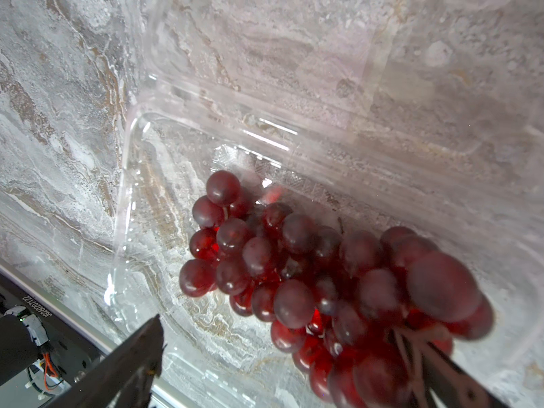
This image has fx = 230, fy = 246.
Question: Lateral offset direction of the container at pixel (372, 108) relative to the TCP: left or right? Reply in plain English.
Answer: The answer is right.

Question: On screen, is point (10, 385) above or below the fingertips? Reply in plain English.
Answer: Point (10, 385) appears below the fingertips in the photo.

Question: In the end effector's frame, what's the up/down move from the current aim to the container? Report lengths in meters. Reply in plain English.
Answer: I'd say 0.074 metres up.

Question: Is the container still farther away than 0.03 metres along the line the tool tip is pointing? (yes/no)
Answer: Yes.

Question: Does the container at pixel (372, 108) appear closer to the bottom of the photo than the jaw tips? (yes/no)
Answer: No.

